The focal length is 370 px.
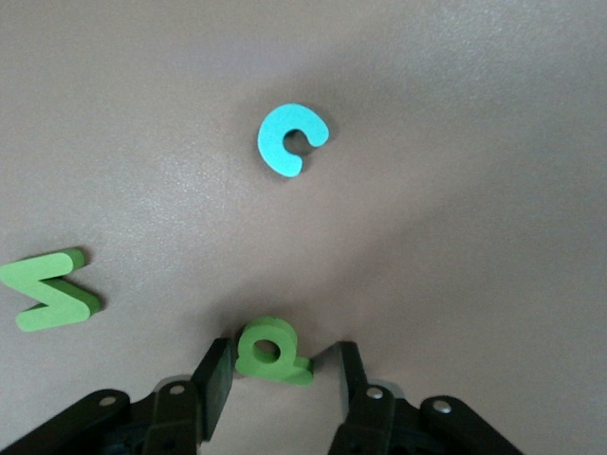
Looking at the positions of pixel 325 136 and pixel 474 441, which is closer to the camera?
pixel 474 441

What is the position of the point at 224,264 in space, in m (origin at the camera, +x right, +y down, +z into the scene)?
(-0.033, 0.013, 0.148)

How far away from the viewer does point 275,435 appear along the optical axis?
16.4cm

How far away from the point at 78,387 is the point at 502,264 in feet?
0.617

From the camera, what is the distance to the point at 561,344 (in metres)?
0.151

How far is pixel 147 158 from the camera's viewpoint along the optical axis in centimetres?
14.0

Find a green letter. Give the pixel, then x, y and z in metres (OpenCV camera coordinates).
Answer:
[270,350], at (-0.015, 0.050, 0.155)

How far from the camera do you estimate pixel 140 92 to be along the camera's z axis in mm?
135

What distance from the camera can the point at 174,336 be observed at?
0.510ft

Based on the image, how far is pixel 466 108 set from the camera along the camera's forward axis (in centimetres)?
13.3

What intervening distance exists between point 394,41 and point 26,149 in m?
0.144

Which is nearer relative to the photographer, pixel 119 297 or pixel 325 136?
pixel 325 136

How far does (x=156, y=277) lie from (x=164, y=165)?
4.6cm

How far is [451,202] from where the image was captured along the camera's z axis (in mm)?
141

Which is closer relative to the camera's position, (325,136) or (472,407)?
(325,136)

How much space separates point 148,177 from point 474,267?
13.3 cm

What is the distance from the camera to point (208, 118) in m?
0.136

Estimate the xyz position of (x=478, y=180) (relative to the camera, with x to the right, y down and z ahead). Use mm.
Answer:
(65, -19, 139)
